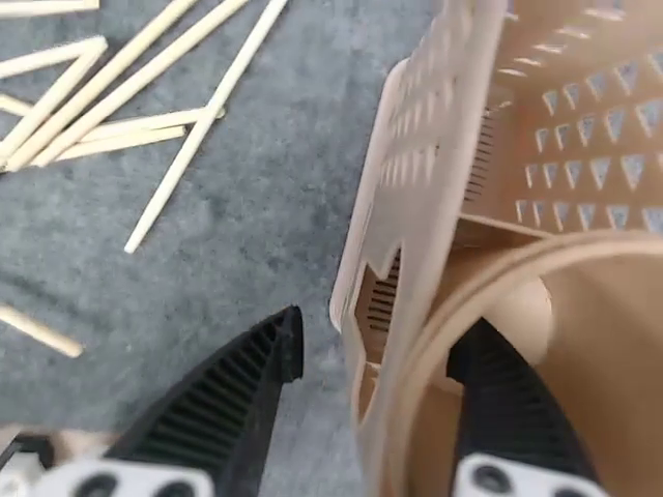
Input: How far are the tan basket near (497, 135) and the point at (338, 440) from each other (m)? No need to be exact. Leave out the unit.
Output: 0.17
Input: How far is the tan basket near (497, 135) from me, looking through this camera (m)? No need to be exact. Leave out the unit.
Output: 0.23
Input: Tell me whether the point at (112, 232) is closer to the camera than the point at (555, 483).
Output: No
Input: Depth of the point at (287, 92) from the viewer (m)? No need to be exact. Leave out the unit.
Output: 0.22
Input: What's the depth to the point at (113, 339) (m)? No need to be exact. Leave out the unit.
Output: 0.22
